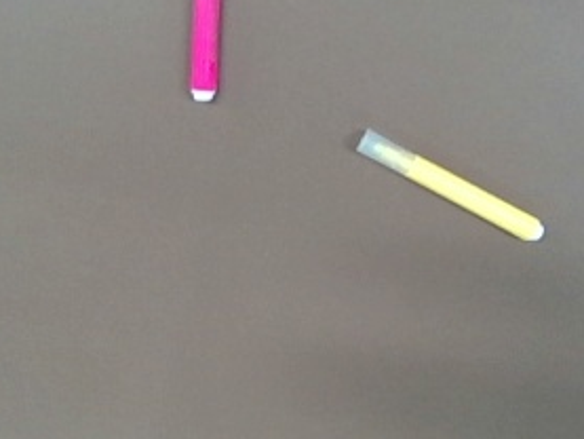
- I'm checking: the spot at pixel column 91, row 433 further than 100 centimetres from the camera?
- No.
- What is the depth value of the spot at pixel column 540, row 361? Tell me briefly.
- 56.1 centimetres, roughly.
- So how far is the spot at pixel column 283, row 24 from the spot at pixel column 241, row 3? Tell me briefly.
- Best guess: 2.9 centimetres.
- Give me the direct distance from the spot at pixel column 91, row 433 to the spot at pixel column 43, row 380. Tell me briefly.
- About 5.0 centimetres.
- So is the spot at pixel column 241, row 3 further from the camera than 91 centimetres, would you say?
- No.
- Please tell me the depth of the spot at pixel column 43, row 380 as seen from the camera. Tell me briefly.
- Roughly 55.4 centimetres.
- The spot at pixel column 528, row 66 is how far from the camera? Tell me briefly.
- It's about 51.5 centimetres away.
